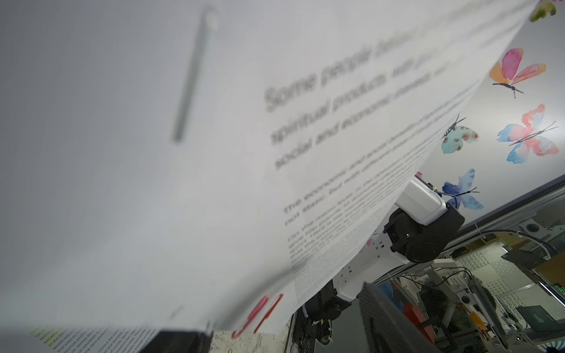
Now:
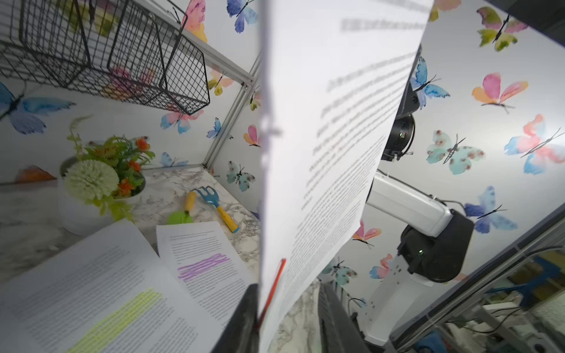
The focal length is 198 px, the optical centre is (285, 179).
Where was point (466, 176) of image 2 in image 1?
[454, 156]
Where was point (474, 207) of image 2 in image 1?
[452, 186]
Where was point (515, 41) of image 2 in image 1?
[553, 12]
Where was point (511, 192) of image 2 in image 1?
[489, 177]
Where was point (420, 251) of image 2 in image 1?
[407, 235]
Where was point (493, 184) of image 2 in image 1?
[475, 167]
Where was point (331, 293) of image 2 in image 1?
moved
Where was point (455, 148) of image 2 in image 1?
[453, 127]
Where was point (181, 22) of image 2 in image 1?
out of view
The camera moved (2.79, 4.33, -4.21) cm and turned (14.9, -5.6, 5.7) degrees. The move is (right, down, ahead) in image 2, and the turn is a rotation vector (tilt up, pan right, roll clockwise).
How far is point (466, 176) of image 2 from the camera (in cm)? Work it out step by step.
In image 1: (454, 156)
Lens distortion: small
Without the rotation = (454, 156) rotated by (-14.9, 5.6, -5.7) degrees = (488, 189)
Parallax in x = 488 − 466 = 22 px
Pixels from centre = 488 − 285 = 203 px
Depth = (focal length × move right − pixels from centre × move ahead) ÷ parallax = (198 × 2.79 − 203 × (-4.21)) ÷ 22 = (552.42 − (-854.63)) ÷ 22 = 1407.05 ÷ 22 = 64.0 cm
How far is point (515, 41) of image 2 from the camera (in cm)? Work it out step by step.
In image 1: (553, 12)
Lens distortion: small, but non-square pixels can throw off triangulation
Depth by eye ≈ 55.6 cm
